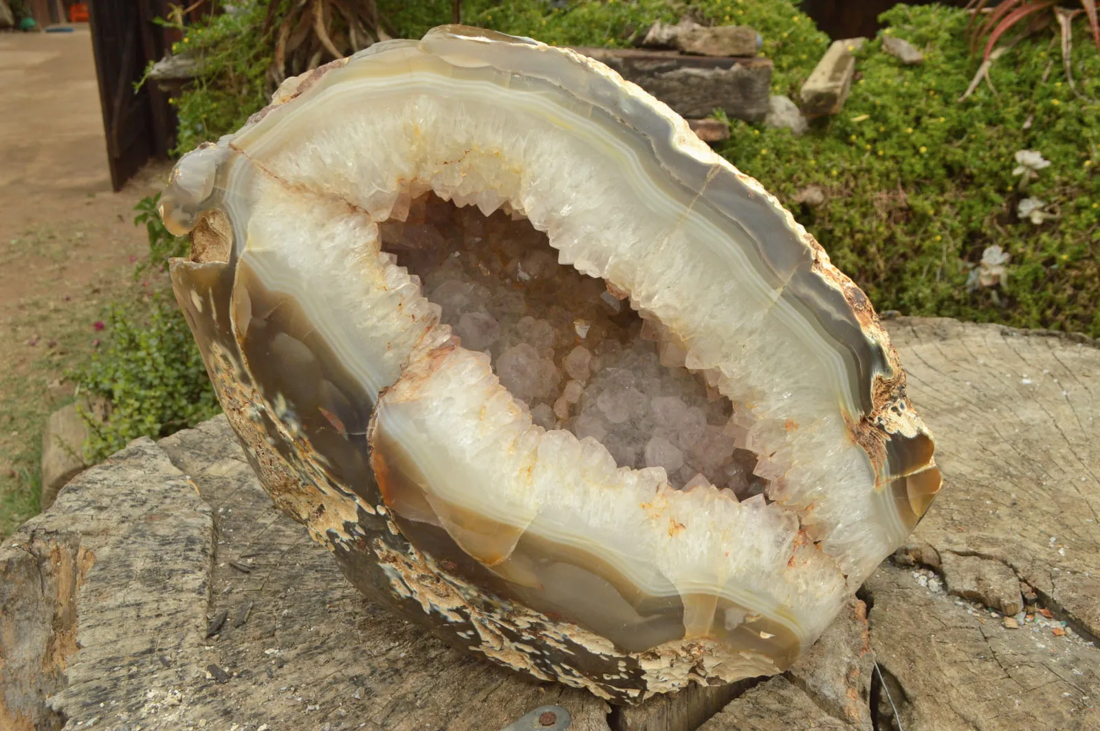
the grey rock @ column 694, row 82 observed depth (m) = 1.465
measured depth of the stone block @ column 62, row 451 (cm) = 148.0
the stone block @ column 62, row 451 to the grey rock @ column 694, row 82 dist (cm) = 95.9
